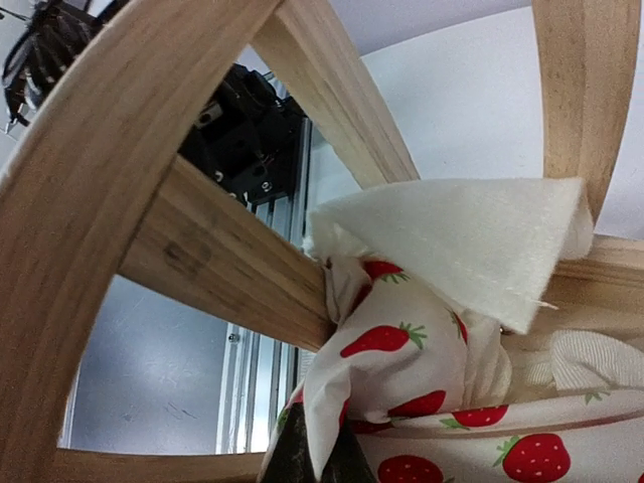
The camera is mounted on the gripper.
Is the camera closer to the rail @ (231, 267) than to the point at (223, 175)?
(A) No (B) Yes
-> B
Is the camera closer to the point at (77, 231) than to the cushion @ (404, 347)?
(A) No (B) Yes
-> B
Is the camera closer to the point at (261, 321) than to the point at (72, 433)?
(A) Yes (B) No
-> A
